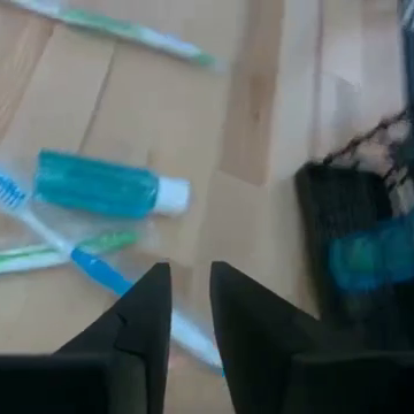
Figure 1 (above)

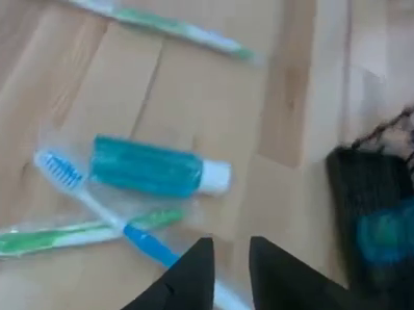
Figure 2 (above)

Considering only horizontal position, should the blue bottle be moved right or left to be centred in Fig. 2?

right

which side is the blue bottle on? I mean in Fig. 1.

left

